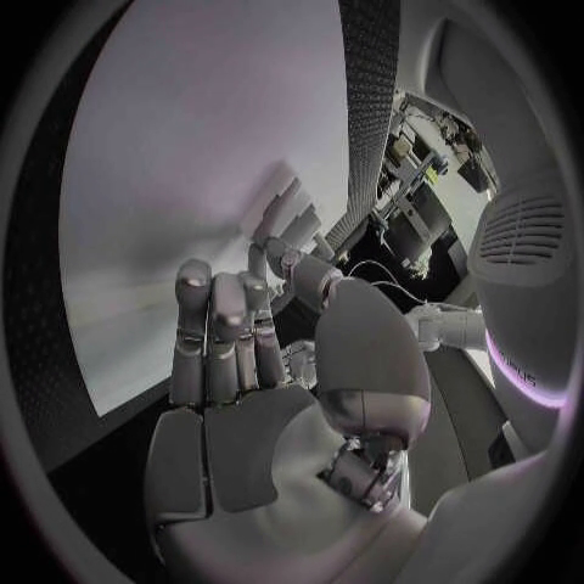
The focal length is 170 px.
**Give the 3D distance separating the bars at pixel x=282, y=205 and the spot at x=336, y=140. No need to be exact. Reply in plain English.**
Best guess: 8 cm.

**Compared with the spot at x=242, y=191, is the spot at x=336, y=140 farther from the camera? Answer yes or no.**
Yes

**Is the spot at x=276, y=173 nearer to the camera than the spot at x=291, y=214, or the other way round? Reply in plain English.**
It looks like the spot at x=276, y=173 is nearer.

